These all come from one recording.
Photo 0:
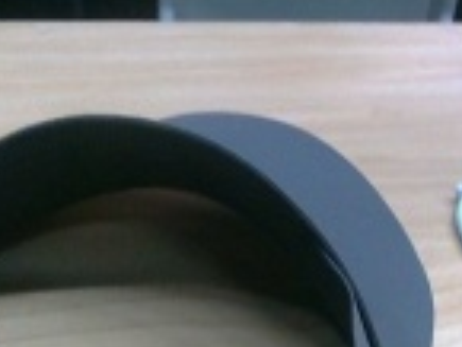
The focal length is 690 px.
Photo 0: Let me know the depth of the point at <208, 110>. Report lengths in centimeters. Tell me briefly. About 38.1 cm.
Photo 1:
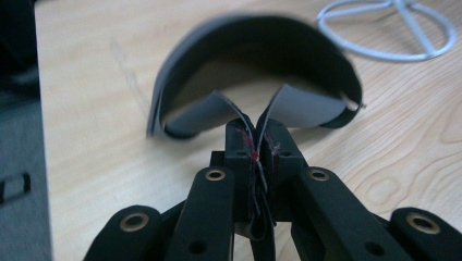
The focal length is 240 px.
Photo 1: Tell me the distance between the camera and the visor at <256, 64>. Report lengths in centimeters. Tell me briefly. About 23.2 cm from the camera.
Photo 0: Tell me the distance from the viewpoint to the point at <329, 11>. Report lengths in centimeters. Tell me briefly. I'd estimate 186.7 cm.
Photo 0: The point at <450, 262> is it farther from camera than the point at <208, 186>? yes
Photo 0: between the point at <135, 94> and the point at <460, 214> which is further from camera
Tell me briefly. The farther one is the point at <135, 94>.
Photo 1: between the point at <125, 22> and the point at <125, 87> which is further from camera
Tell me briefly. That would be the point at <125, 22>.
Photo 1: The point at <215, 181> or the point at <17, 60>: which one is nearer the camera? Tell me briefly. the point at <215, 181>
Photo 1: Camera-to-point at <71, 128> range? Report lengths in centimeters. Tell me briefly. Roughly 19.5 cm.
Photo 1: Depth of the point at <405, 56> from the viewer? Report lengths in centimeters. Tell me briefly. Maybe 22.2 cm.
